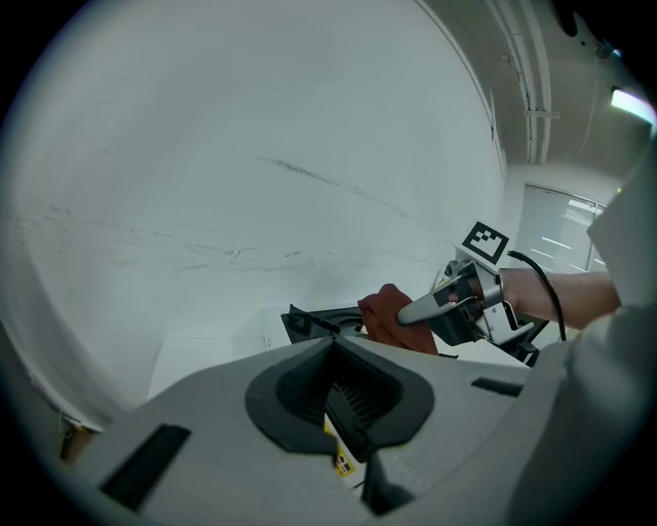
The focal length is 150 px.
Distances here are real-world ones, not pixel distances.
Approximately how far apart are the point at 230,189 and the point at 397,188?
0.33 metres

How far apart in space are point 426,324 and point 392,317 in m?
0.05

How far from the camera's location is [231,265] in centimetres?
21.1

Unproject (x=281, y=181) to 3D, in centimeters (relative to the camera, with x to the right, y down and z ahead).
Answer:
(-7.0, -12.0, 20.8)

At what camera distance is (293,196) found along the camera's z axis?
0.22 meters

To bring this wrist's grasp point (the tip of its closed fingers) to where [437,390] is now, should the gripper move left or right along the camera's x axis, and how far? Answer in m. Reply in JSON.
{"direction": "right", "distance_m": 0.034}

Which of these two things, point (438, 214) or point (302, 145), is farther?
point (438, 214)

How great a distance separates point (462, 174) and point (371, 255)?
22.65 inches

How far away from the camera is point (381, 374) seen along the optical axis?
6.2 centimetres

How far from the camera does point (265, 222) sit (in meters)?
0.22

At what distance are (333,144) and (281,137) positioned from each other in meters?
0.09

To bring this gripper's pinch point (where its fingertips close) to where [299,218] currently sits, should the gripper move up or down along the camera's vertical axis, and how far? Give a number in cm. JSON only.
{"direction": "up", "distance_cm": 12.4}

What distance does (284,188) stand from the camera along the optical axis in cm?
21.4

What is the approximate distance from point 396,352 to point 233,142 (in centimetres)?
28.3

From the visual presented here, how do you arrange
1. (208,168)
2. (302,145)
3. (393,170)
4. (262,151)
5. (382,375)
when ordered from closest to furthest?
1. (382,375)
2. (208,168)
3. (262,151)
4. (302,145)
5. (393,170)

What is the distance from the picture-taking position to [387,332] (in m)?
0.21

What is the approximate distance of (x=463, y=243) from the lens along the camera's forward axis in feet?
0.55

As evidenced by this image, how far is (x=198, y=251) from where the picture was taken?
0.18m

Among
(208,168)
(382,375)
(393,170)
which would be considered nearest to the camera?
(382,375)

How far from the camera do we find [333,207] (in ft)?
0.86

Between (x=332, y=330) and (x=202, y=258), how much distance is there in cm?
21.6

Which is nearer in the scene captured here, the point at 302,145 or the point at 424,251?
the point at 302,145

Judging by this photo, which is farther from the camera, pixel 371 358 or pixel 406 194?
pixel 406 194

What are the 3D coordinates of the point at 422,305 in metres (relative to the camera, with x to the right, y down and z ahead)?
(0.123, 0.057, 0.185)

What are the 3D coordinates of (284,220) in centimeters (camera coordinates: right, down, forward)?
(-6.9, -6.5, 23.0)

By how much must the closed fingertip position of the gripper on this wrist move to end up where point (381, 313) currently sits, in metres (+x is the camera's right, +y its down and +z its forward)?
(0.070, 0.023, 0.110)

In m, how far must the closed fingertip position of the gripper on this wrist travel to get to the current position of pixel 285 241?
0.18
